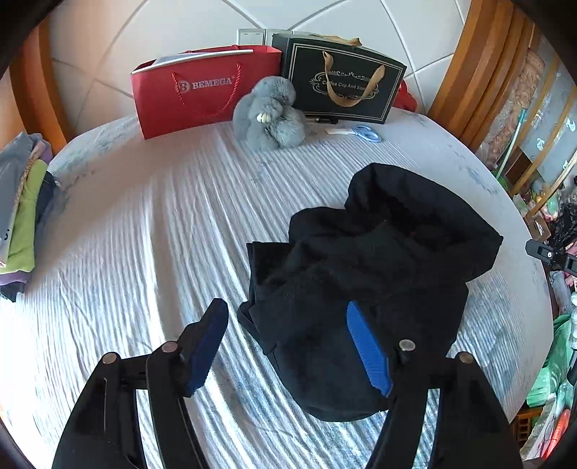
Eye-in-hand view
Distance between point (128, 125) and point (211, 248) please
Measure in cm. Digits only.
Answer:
42.2
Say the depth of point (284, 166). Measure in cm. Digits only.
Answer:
32.1
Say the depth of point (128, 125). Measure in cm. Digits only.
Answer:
36.6
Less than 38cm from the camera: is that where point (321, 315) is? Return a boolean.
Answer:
true
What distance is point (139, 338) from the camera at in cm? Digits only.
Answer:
17.6
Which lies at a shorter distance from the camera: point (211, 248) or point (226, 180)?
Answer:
point (211, 248)
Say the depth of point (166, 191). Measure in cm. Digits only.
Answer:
27.4
